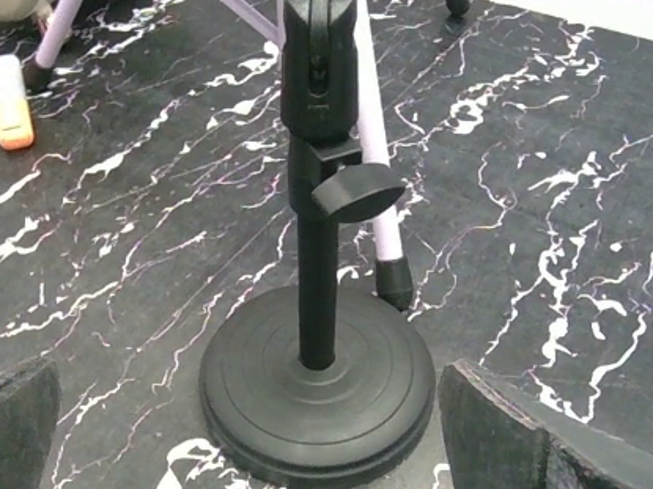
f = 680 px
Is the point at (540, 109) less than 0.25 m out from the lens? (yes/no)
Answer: No
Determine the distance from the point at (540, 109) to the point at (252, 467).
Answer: Approximately 342 mm
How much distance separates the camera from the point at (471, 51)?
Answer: Approximately 565 mm
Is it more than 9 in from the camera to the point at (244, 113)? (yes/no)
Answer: Yes
